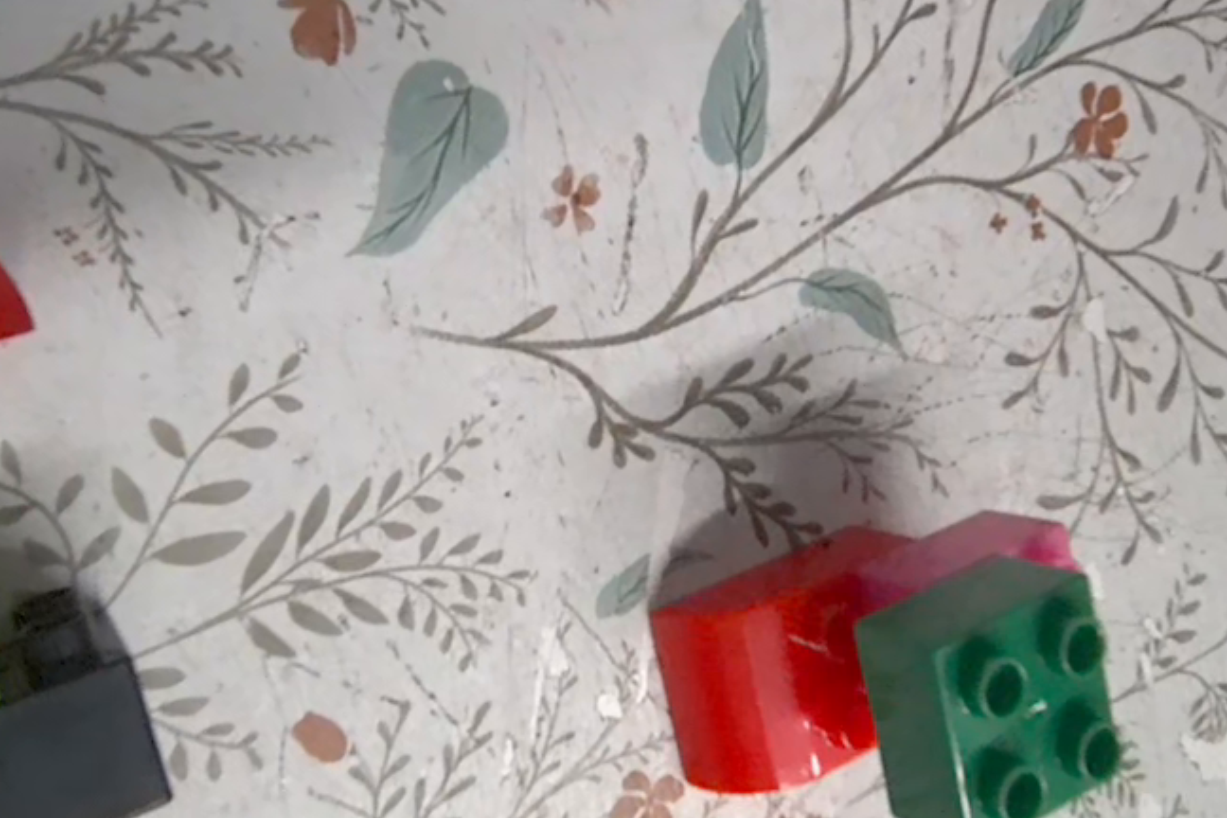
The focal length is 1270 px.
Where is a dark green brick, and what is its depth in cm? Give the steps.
Pixel: (989, 656)
Edges: (876, 728), (1105, 682)
Span in pixels = √((1105 − 876)² + (728 − 682)²) = 234 px
Physical span ≈ 3.6 cm
Depth = focal length × physical span / span in pixels = 1270 × 3.6 / 234 = 19.5 cm
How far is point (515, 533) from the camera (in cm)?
21.4
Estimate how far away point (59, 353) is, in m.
0.182
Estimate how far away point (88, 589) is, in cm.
18.5
